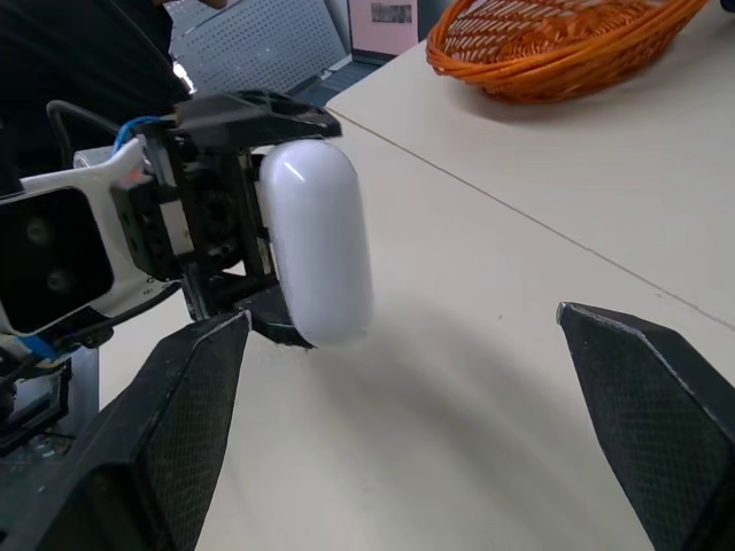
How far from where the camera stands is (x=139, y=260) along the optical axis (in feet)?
0.535

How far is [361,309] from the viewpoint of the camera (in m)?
0.107

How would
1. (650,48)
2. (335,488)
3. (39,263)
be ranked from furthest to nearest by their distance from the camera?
(650,48) > (335,488) > (39,263)

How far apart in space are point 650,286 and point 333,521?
236 mm

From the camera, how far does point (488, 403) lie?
0.265 m

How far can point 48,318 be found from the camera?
0.483ft

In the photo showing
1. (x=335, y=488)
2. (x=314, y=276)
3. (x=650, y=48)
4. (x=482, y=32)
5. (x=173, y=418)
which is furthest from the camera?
(x=482, y=32)

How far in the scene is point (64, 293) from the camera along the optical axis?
151 millimetres

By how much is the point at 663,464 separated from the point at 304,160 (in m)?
0.085

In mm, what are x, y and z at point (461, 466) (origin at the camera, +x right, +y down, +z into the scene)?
(50, 103, 247)

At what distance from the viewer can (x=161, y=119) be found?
0.151m

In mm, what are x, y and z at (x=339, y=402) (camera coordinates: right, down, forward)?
(-21, 83, 304)

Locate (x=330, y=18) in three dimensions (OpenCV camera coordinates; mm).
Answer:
(-113, -730, 1254)

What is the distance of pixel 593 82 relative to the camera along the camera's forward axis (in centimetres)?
40.2

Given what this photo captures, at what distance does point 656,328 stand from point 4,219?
0.564ft

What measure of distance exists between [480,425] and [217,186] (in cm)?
19.2

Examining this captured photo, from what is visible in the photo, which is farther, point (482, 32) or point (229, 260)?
point (482, 32)

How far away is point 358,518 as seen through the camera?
0.250m

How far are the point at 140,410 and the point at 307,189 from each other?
53 mm

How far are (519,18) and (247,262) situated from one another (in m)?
0.504

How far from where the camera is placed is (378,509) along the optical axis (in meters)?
0.249

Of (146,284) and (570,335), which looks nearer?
(570,335)

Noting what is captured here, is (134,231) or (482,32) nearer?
(134,231)
